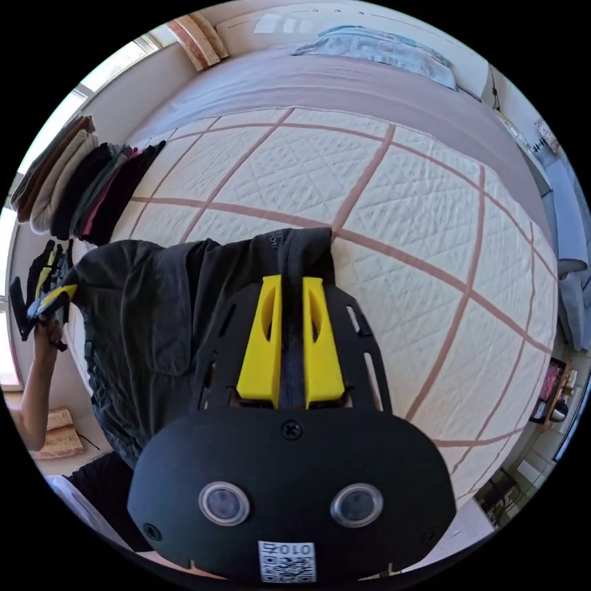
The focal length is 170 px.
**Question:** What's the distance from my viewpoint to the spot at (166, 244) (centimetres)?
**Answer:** 23.6 cm

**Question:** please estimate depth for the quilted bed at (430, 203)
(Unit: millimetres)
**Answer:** 169 mm

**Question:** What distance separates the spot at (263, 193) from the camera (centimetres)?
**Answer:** 21.0 cm

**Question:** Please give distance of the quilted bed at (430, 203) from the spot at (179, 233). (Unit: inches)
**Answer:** 15.0 in

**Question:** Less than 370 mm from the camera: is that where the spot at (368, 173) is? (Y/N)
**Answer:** Y

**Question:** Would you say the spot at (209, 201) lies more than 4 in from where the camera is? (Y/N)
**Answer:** Y

